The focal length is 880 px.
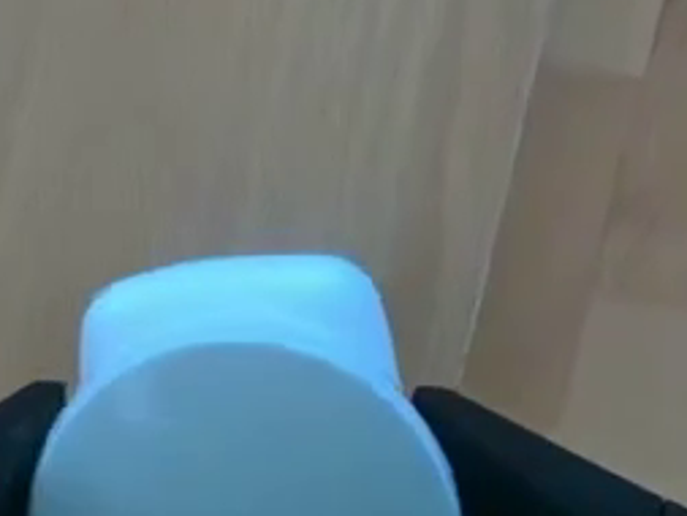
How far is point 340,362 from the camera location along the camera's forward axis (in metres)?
0.080

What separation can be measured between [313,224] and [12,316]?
0.059m

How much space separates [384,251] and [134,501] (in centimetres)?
8.8

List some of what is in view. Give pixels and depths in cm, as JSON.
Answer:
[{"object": "white-capped bottle", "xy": [243, 490], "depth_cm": 7.8}]

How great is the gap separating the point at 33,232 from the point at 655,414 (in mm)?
141

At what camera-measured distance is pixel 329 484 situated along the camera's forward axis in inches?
3.10

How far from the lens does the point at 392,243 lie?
157 millimetres

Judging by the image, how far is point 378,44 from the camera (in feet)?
0.508

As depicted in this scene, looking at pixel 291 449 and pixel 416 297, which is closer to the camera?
pixel 291 449

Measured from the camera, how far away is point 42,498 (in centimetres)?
7.6

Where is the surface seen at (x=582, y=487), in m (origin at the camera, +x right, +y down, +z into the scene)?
(0.020, 0.020, 0.081)

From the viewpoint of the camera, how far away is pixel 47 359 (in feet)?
0.520

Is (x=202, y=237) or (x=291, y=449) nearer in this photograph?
(x=291, y=449)

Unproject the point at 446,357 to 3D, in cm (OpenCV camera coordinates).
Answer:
(1.7, 1.7, 16.0)

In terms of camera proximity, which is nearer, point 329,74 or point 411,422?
point 411,422

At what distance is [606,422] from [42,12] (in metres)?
0.149

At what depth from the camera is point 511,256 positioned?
0.676ft

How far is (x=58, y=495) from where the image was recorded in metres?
0.076
